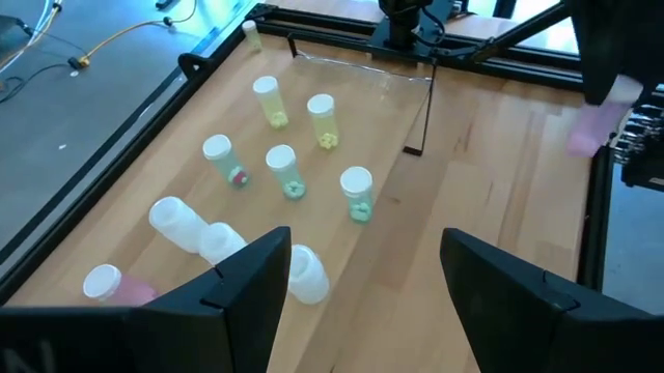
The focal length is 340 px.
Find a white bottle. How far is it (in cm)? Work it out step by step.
Position in the image: (222, 241)
Edge pixels: (204, 258), (232, 230)
Apparent span = √((232 − 204)² + (258 − 230)²) = 40 px
Real span ≈ 3.0 cm
Distance = focal length × real span ÷ apparent span = 340 × 3.0 ÷ 40 = 25.5 cm
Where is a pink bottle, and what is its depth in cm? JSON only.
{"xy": [109, 286], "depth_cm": 26.0}
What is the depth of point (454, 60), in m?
0.616
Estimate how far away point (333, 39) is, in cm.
70.3
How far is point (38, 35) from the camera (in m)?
2.623
